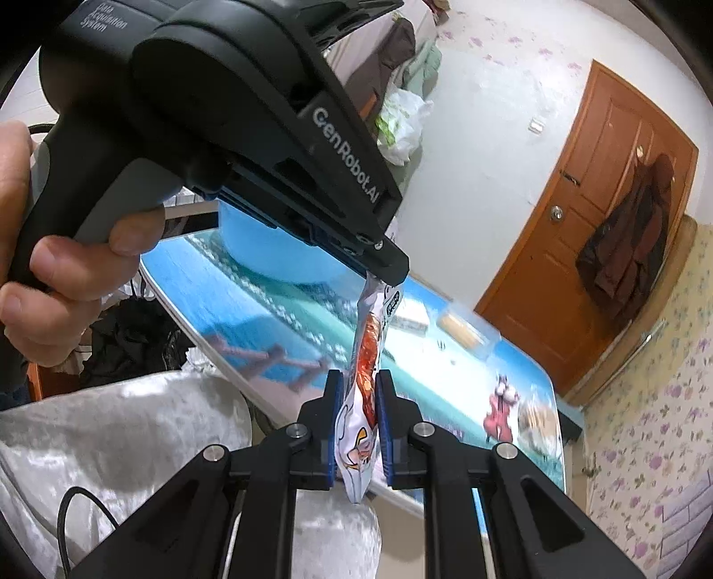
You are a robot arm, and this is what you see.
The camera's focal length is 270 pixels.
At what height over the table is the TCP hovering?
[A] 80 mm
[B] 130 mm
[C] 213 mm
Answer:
[A] 80 mm
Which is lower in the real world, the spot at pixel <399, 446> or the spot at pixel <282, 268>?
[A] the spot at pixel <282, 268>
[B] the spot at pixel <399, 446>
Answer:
[A] the spot at pixel <282, 268>
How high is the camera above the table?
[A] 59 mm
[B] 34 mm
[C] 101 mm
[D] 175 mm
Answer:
[D] 175 mm
